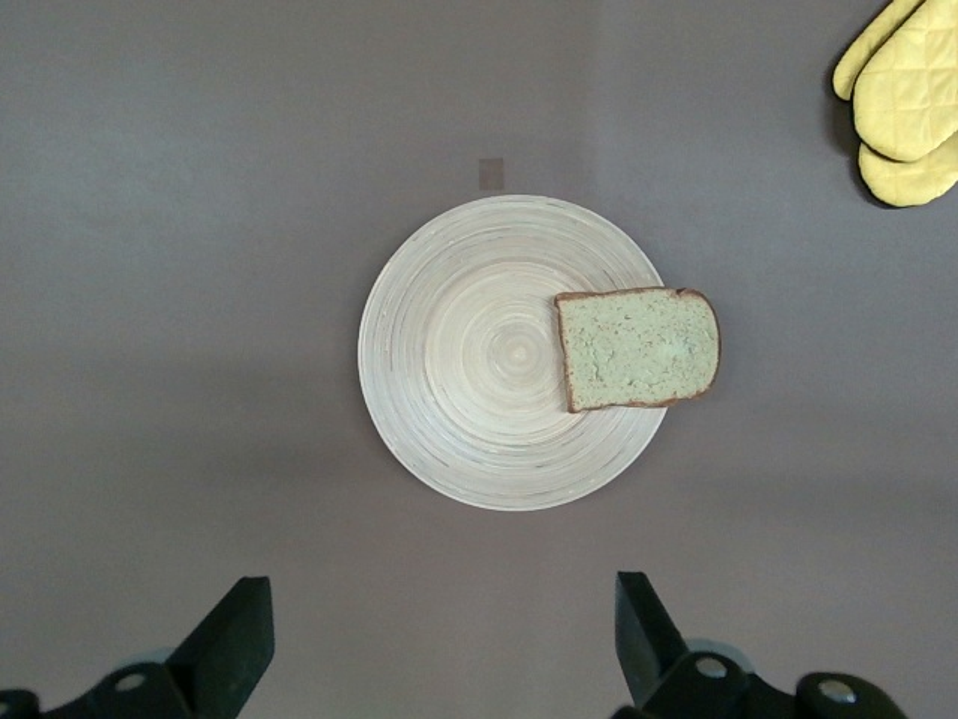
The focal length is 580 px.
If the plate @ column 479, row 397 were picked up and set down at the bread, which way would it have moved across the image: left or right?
right
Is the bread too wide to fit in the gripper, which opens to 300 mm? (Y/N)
N
